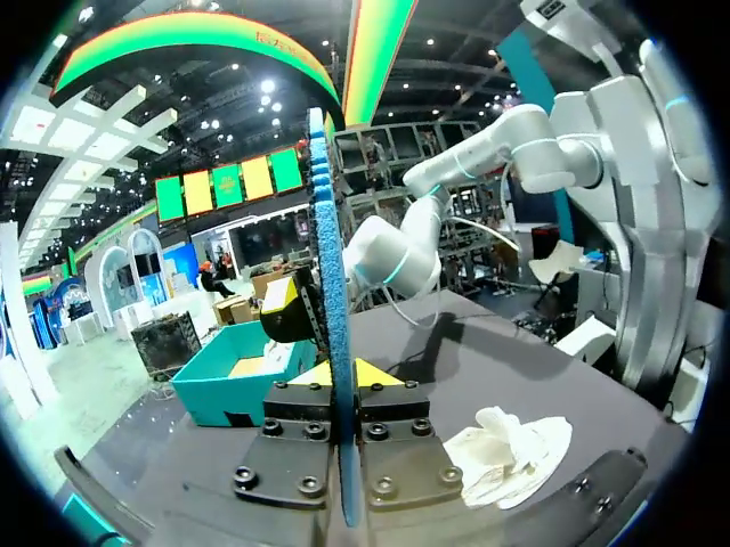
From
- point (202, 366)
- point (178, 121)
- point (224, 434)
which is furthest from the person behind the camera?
point (178, 121)

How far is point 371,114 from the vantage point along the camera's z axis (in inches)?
185.81

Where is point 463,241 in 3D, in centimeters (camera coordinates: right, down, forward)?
(120.3, -35.9, 253.1)

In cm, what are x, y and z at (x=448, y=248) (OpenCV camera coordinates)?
(101.4, -26.3, 253.3)

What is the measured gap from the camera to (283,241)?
19.478 feet

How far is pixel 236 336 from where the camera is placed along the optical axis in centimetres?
73.3

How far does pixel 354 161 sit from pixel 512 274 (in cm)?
241.2

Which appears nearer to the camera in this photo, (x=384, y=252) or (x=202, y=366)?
(x=384, y=252)

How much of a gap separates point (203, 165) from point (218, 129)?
1.322 meters

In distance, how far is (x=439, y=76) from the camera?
4.024 meters

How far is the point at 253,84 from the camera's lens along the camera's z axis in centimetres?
362.0

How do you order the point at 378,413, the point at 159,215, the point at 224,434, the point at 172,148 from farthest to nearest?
the point at 159,215 > the point at 172,148 > the point at 224,434 > the point at 378,413

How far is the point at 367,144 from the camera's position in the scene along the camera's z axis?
2.178 meters

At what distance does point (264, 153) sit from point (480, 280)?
20.337 feet

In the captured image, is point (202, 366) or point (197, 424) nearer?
point (197, 424)

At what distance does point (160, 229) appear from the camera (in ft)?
16.444

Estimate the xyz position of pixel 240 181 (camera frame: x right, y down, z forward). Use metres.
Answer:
(-3.261, -2.539, 5.833)

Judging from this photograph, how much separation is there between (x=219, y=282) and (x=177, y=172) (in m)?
3.638

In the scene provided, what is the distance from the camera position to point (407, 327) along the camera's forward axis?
2.627 ft

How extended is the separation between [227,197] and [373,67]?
4.952 m

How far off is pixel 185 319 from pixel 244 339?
2100 mm

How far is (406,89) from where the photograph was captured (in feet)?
14.711

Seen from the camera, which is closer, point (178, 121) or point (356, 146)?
point (356, 146)
